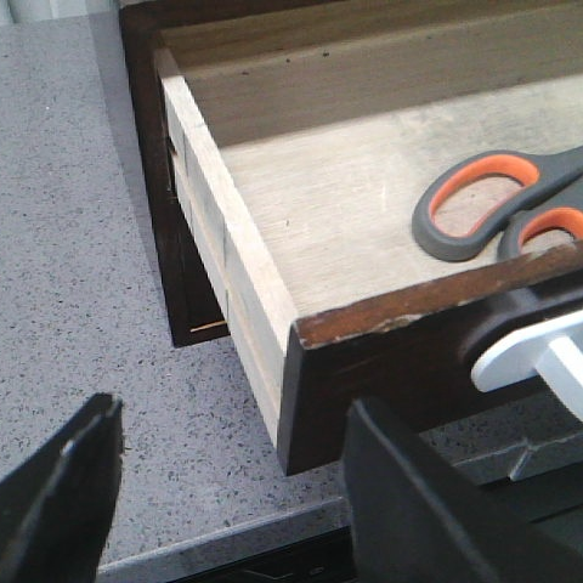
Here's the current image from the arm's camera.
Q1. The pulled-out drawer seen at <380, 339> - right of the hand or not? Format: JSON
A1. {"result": true}

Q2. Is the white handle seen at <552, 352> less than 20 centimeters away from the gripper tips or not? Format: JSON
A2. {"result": true}

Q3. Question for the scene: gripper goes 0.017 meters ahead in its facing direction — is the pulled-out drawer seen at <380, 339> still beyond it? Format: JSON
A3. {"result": true}

